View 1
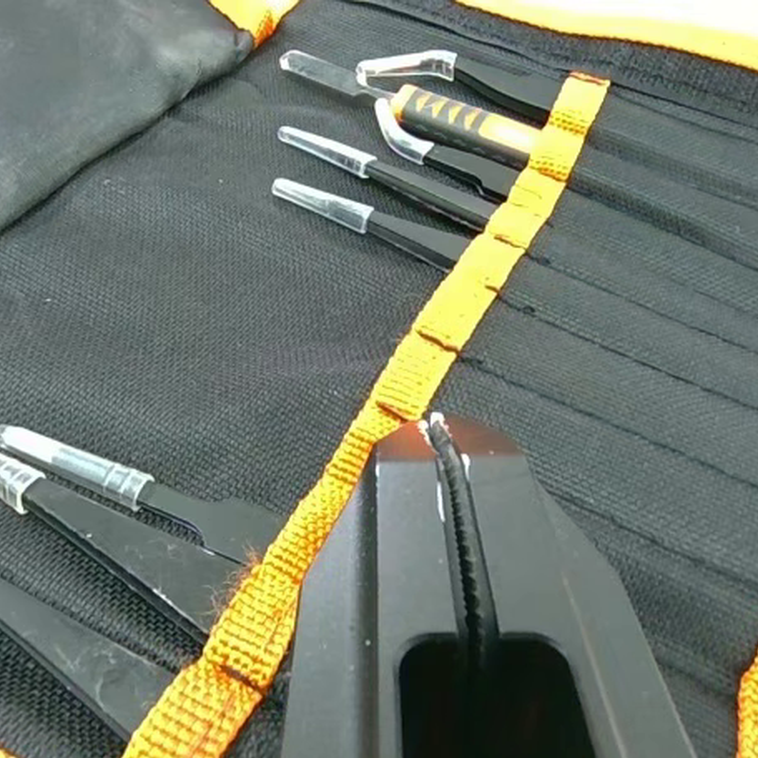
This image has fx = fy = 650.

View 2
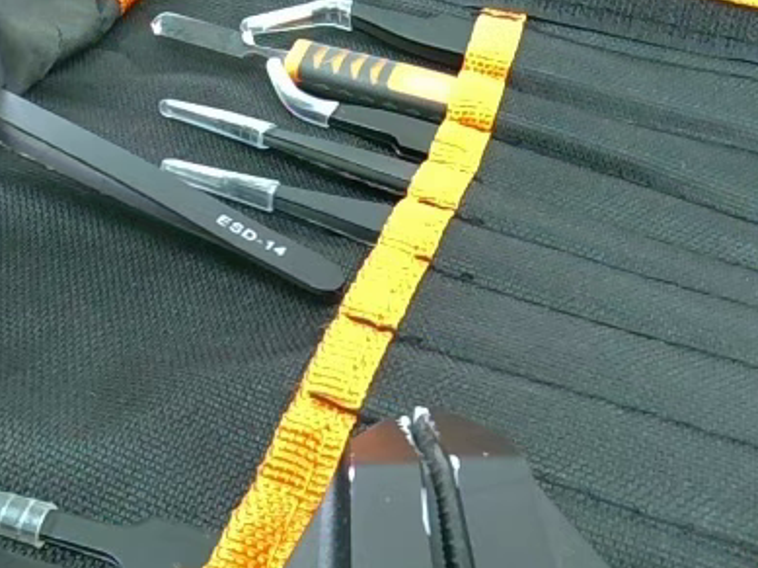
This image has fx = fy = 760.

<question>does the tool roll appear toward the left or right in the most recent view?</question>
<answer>right</answer>
